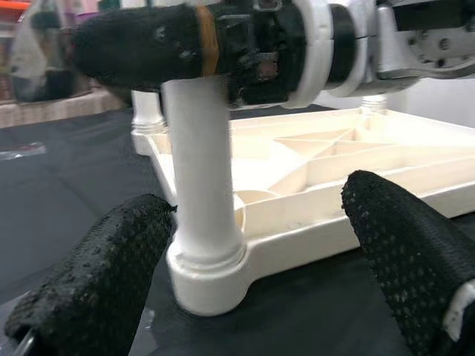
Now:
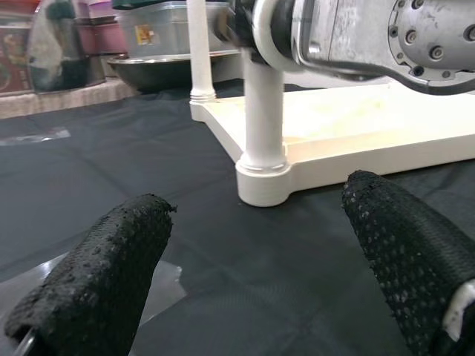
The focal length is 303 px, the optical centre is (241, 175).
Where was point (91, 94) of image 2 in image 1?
[76, 105]
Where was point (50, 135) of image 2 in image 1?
[24, 151]
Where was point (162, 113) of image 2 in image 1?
hidden
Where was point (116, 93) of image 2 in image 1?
[102, 104]
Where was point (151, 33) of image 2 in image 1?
hidden
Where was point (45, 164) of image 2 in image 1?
[16, 184]
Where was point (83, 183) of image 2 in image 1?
[55, 208]
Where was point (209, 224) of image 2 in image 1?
hidden
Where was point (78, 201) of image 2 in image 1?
[47, 229]
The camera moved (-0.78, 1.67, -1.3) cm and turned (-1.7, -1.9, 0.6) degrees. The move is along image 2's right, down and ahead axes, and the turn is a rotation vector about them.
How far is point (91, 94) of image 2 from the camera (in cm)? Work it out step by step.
Same point in image 1: (76, 105)
Lens distortion: small
With the camera's turn undone = (76, 105) rotated by (1.7, 1.9, -0.6) degrees = (87, 98)
Disparity in x = 87 - 91 = -4 px, too small to triangulate
Depth ~ 93.0 cm
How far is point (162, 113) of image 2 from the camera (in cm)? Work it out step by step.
Same point in image 1: hidden, so can't triangulate
Depth ~ 57.3 cm
